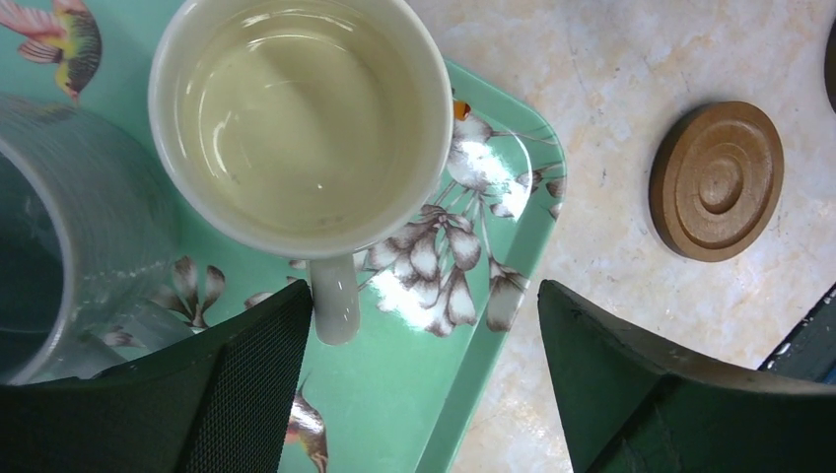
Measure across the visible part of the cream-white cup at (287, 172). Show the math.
True span ≈ 8.0 cm
Edges: (168, 172), (441, 172)
Span in the image = 441 - 168 = 273 px
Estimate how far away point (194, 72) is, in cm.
13.0
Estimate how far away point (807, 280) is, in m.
0.348
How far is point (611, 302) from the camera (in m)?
0.289
